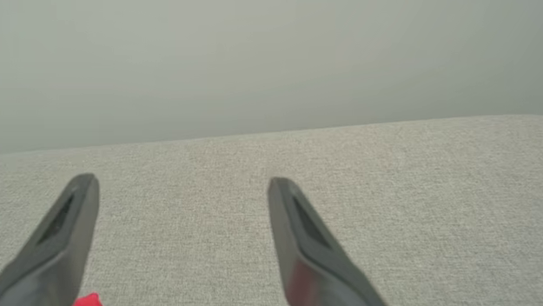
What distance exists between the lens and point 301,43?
0.62 meters

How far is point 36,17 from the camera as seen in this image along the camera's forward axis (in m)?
0.59

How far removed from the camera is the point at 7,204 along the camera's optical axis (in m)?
0.35

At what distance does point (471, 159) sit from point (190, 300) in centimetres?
27.1

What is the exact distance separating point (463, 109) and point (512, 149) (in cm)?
26.2

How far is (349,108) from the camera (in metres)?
0.67

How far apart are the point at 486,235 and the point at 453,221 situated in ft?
0.07

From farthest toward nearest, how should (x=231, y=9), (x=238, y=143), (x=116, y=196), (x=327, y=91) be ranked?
(x=327, y=91) → (x=231, y=9) → (x=238, y=143) → (x=116, y=196)

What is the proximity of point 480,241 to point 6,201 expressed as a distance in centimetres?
38.4

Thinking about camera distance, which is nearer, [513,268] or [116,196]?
[513,268]

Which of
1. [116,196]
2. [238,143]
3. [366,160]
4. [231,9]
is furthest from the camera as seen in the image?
[231,9]

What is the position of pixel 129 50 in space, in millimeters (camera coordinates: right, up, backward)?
(-215, 157, -622)

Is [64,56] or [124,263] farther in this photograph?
[64,56]

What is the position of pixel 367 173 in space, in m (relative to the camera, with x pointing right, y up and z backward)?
(0.078, -0.017, -0.389)

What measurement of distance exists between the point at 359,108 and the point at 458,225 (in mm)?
360

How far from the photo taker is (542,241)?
1.040 ft

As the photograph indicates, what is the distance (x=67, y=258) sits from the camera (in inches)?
3.08

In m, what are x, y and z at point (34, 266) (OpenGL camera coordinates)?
(-0.044, -0.022, -0.073)

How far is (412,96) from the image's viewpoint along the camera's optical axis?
661 millimetres

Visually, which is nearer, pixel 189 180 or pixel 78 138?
pixel 189 180

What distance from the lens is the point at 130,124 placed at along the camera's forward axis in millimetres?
692

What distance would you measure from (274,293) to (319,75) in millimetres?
424

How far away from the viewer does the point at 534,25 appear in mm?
611
